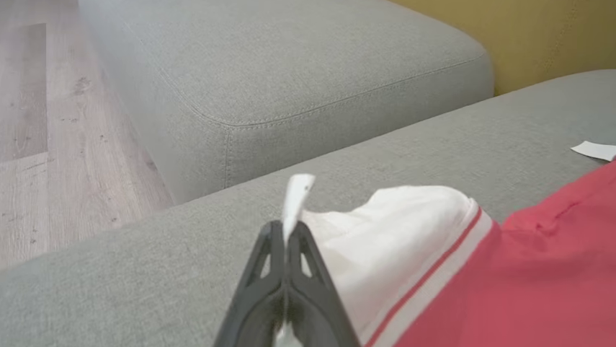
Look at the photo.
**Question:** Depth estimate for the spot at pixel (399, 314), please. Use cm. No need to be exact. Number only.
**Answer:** 16

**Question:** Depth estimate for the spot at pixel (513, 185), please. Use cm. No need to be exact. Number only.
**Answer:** 28

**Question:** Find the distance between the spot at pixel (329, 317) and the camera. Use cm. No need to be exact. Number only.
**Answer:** 7

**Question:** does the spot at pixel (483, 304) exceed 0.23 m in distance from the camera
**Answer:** no

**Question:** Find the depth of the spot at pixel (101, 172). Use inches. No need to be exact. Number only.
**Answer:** 33

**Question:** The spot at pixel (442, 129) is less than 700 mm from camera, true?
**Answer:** yes

